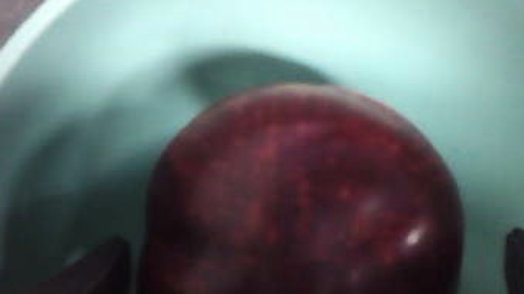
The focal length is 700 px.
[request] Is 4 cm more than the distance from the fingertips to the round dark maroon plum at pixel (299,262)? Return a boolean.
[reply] True
